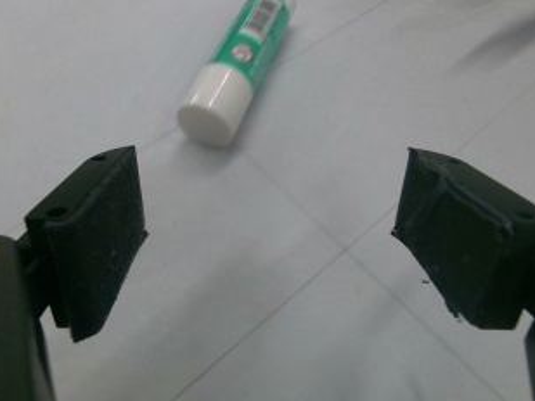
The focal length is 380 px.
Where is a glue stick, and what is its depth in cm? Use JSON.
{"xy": [239, 73], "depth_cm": 15.9}
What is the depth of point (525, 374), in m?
0.119
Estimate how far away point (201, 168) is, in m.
0.163
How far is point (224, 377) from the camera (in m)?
0.122
